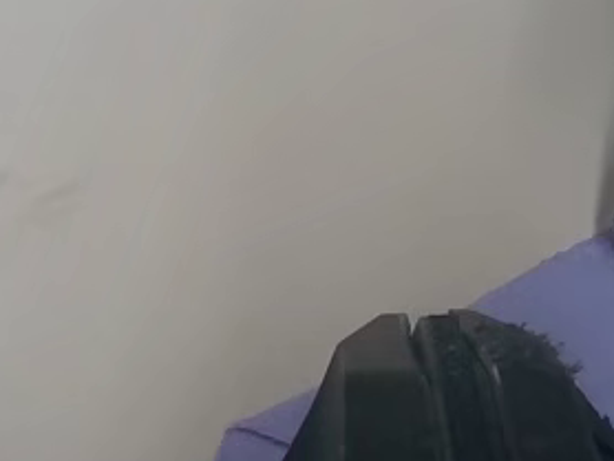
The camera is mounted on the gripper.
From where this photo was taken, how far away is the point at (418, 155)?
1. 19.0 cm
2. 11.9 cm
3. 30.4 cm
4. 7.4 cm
2
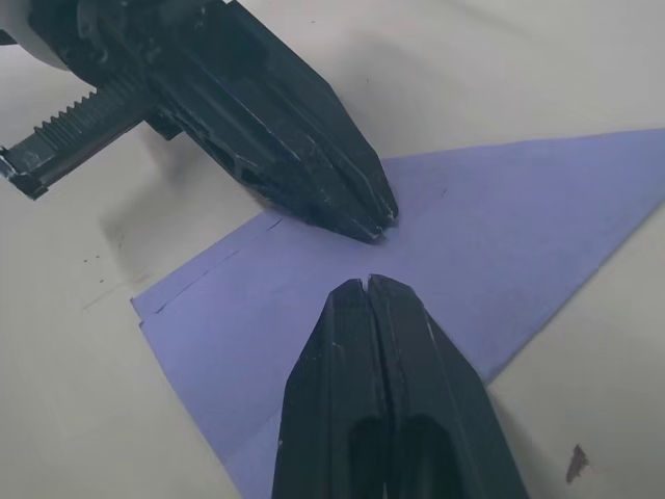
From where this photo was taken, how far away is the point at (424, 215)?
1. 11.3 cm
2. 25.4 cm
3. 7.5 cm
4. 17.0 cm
1
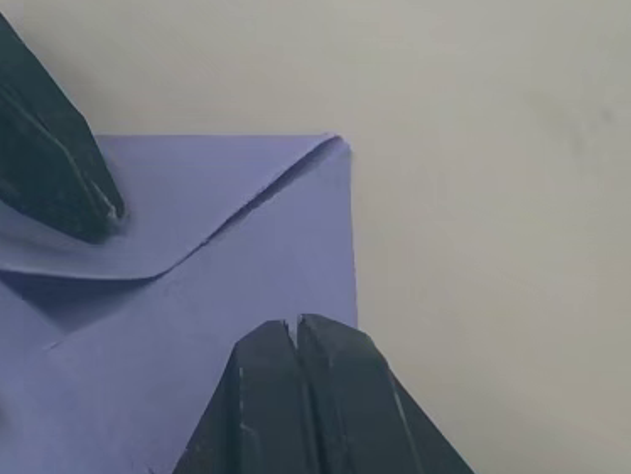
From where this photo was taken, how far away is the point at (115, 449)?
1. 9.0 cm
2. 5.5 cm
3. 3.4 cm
1
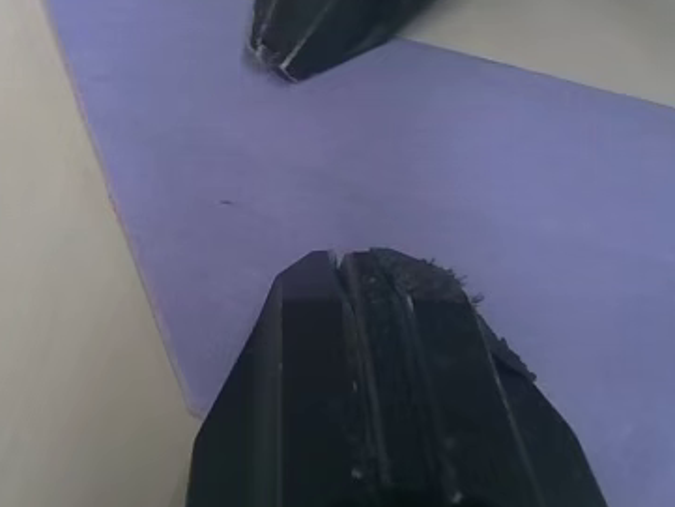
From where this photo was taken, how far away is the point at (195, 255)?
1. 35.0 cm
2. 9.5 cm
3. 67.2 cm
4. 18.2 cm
2
